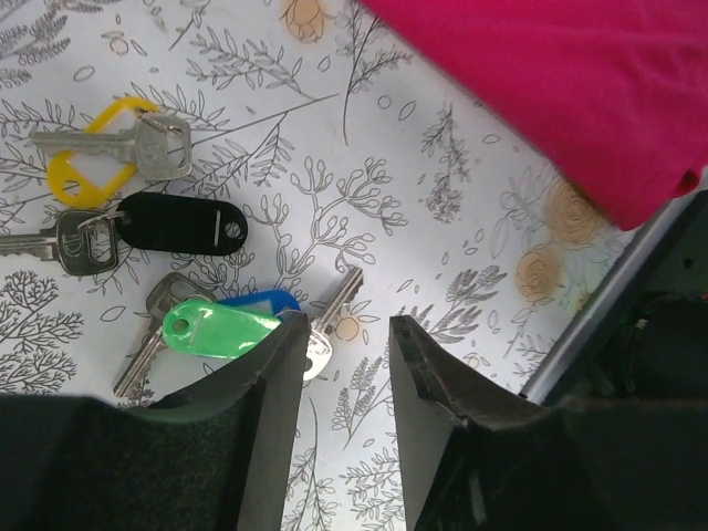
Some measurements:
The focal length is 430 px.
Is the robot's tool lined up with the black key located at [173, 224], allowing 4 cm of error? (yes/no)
No
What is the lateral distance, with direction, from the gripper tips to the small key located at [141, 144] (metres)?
Left 0.077 m
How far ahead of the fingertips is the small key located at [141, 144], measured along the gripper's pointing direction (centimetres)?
Roughly 5.7 cm
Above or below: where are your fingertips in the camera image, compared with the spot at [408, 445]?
Above
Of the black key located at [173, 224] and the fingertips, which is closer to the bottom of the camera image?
The fingertips
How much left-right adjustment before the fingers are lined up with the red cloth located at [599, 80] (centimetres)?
Right 11.8 cm
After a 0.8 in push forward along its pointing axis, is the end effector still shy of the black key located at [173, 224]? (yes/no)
Yes
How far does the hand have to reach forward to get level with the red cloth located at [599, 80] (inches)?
Roughly 4.5 in
